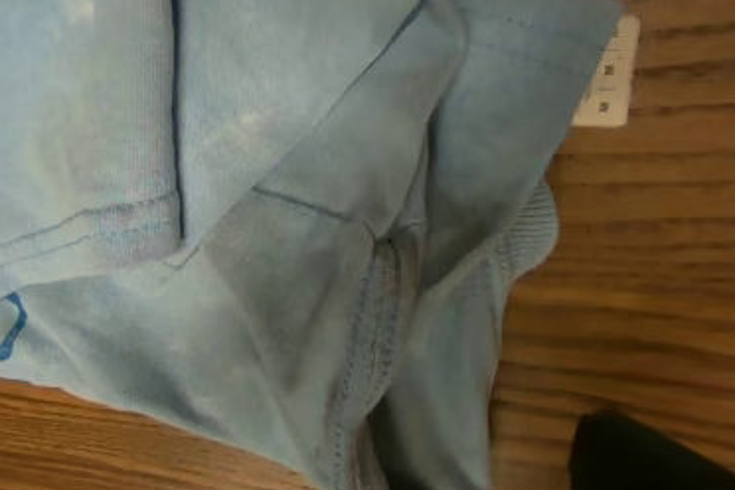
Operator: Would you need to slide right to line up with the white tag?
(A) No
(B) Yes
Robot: B
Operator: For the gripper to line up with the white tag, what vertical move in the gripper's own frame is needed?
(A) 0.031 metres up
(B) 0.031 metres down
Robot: A
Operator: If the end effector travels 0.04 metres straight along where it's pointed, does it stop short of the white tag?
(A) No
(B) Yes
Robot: B
